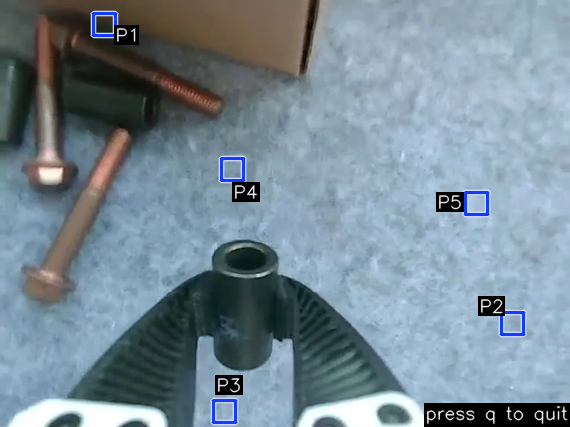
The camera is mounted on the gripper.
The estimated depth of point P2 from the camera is 165 mm.
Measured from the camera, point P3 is 164 mm away.
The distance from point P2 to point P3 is 122 mm.
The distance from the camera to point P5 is 166 mm.
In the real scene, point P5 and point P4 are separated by 103 mm, point to point.
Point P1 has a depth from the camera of 178 mm.
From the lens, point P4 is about 174 mm away.
